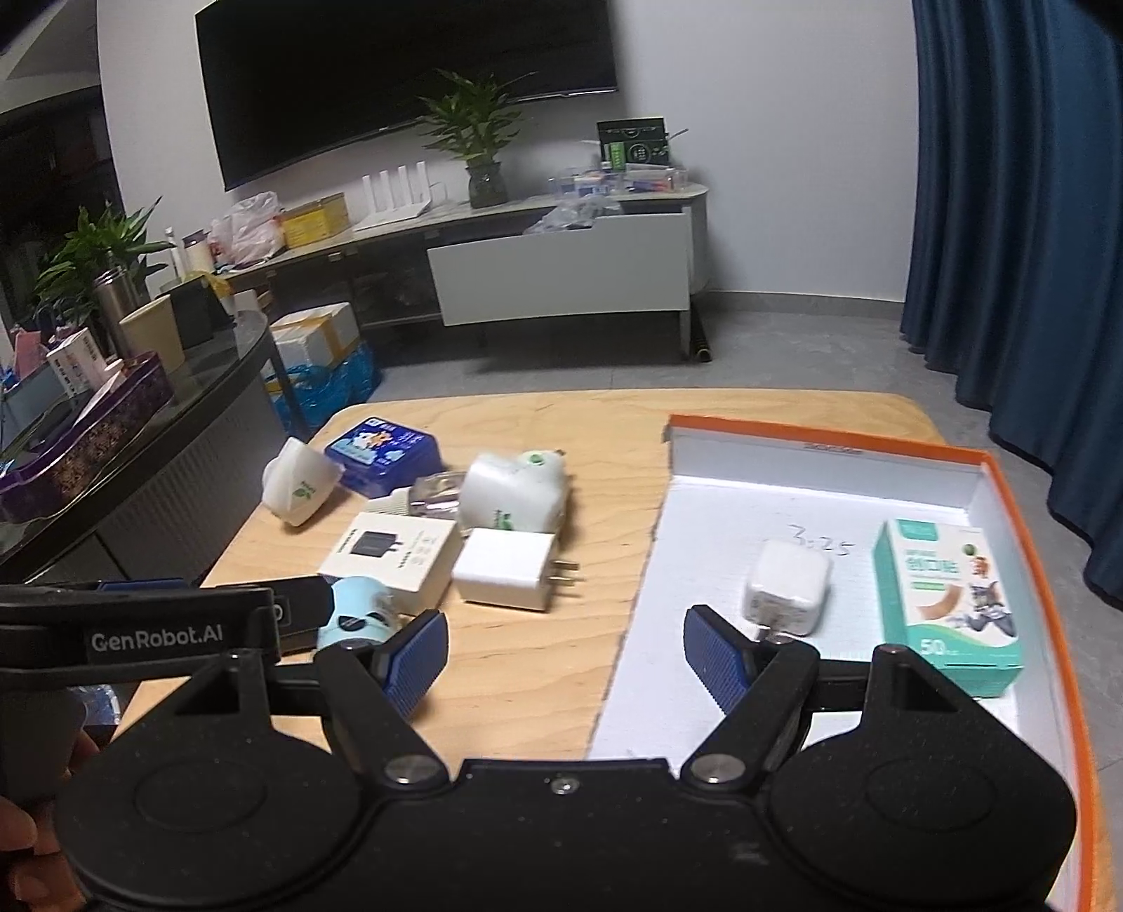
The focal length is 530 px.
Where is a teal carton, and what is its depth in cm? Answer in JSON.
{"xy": [941, 593], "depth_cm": 20.9}
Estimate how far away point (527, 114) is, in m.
1.227
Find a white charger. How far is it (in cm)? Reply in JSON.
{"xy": [500, 568], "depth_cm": 27.7}
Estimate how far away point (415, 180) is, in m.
1.336
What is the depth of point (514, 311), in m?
1.179
